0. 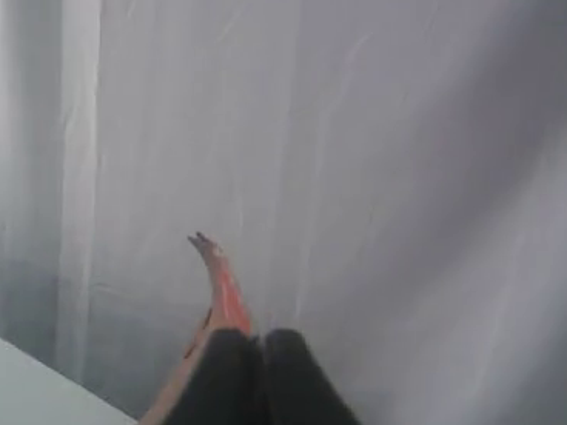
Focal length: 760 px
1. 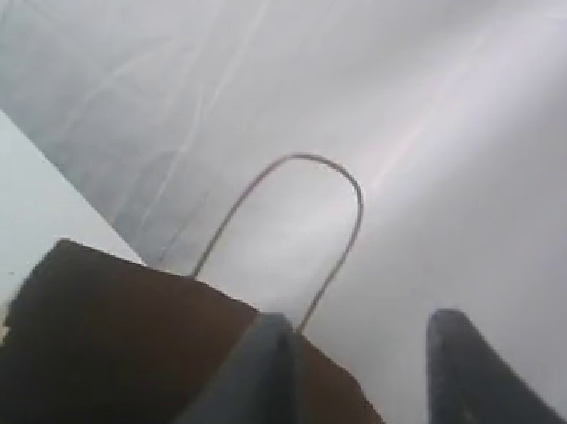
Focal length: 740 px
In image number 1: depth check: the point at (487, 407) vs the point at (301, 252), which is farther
I think the point at (301, 252).
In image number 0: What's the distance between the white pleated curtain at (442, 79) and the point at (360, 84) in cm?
It's about 8.5 centimeters.
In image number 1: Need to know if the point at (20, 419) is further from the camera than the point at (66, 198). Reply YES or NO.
NO
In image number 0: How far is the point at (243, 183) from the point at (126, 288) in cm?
Approximately 28.1 centimeters.
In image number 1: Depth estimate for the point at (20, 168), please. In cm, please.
Roughly 84.6 centimeters from the viewpoint.
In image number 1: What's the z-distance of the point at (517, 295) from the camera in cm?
Roughly 69.0 centimeters.
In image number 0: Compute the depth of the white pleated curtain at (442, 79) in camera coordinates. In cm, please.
69.6 centimeters, roughly.
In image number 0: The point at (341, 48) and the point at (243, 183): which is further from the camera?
That's the point at (243, 183).
